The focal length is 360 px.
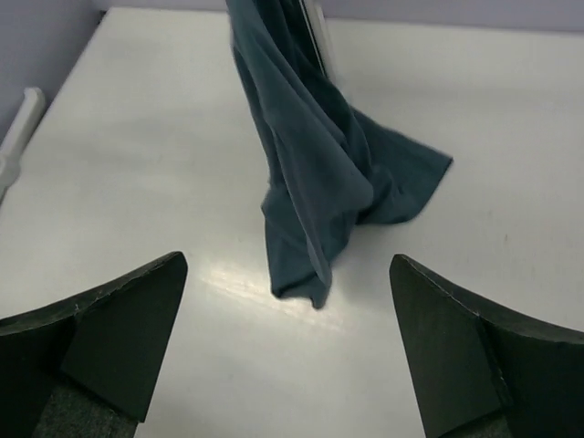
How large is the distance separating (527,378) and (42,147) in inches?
33.01

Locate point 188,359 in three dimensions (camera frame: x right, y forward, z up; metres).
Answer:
(-0.149, 0.474, -0.191)

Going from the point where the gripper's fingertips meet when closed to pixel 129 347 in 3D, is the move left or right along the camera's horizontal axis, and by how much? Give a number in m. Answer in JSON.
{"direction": "left", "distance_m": 0.043}

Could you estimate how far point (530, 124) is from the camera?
19.22 inches

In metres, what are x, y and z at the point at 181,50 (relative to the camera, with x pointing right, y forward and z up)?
(-0.233, 0.695, 0.324)

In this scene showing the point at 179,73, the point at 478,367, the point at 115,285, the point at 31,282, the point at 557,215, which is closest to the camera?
the point at 478,367

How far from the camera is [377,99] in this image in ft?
1.826

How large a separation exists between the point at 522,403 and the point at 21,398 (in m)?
0.090

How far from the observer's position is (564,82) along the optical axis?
500 millimetres

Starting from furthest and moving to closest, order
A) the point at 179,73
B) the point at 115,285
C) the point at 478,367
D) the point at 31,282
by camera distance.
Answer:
the point at 179,73
the point at 31,282
the point at 115,285
the point at 478,367

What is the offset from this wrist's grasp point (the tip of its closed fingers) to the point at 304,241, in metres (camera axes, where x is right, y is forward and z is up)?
(0.011, 0.327, -0.014)

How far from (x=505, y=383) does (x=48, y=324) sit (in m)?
0.092

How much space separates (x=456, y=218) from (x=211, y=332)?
35.9 cm

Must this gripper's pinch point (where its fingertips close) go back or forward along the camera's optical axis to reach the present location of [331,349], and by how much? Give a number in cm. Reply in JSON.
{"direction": "forward", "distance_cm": 29.1}

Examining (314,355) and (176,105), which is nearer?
(314,355)

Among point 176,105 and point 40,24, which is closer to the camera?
point 176,105

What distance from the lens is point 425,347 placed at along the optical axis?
0.109 metres

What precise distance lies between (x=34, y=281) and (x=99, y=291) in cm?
61.3

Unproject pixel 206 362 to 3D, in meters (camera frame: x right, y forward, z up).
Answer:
(-0.123, 0.468, -0.192)

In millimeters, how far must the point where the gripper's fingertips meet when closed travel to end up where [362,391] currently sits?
335

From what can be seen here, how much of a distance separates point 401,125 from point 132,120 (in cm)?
47.6

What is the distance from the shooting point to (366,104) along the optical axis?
1.828 ft

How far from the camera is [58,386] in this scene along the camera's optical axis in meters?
0.073

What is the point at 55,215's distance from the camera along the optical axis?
0.615m

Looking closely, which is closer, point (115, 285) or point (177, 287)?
point (115, 285)

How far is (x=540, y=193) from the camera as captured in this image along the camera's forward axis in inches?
17.83

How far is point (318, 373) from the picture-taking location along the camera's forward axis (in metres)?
0.434
